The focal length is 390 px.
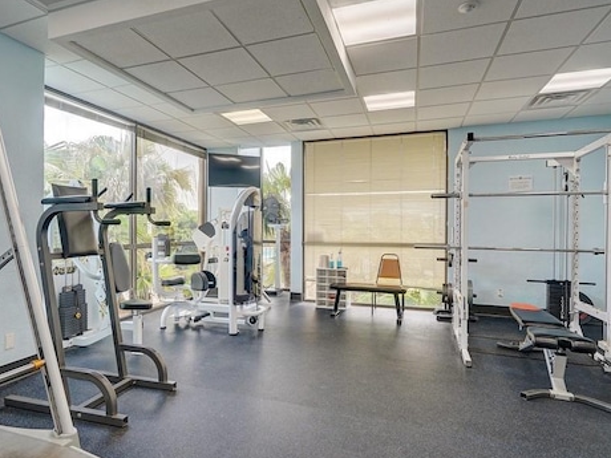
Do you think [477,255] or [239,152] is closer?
[477,255]

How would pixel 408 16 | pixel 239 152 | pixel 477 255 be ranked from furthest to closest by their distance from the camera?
pixel 239 152 > pixel 477 255 > pixel 408 16

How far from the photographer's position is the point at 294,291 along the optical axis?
678 centimetres

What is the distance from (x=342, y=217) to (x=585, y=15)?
4137 millimetres

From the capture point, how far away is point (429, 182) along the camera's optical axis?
20.3 feet

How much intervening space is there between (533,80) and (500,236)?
7.96 ft

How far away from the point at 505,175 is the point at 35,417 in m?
6.21

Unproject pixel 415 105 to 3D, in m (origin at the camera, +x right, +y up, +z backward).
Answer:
(1.33, 1.53, -4.94)

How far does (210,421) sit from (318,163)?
16.2 ft

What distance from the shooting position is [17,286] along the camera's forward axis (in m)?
3.10

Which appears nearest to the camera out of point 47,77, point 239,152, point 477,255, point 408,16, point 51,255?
point 51,255

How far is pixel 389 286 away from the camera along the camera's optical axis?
5.53m

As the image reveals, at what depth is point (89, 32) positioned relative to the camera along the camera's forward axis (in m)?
2.66

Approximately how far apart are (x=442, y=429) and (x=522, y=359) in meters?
1.93

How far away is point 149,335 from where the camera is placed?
442 centimetres

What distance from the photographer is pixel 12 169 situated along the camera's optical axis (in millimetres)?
3031

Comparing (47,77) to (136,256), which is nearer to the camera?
(47,77)

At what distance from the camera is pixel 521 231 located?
583cm

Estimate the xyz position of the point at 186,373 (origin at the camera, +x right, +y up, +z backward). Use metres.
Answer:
(-1.03, -1.24, -3.26)

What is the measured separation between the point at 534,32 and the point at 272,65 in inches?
81.5

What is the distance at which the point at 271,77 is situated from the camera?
3691mm

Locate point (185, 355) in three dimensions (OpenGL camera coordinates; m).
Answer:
(-1.19, -1.24, -3.74)

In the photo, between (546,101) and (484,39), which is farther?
(546,101)
